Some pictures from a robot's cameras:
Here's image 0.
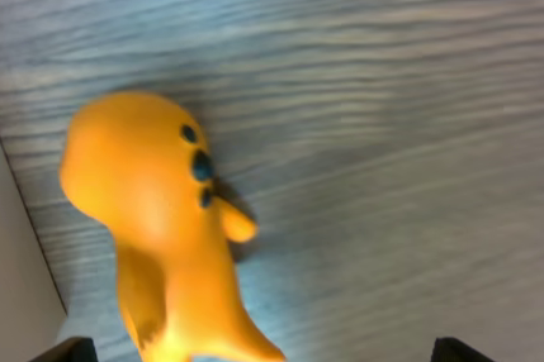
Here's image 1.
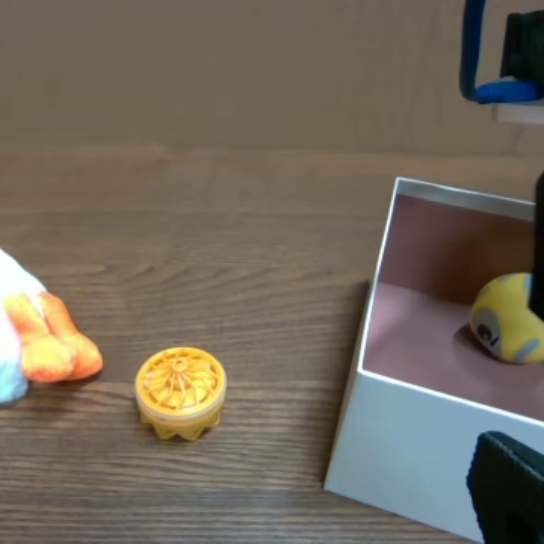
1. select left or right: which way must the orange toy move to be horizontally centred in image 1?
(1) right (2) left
1
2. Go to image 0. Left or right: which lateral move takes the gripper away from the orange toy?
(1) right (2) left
1
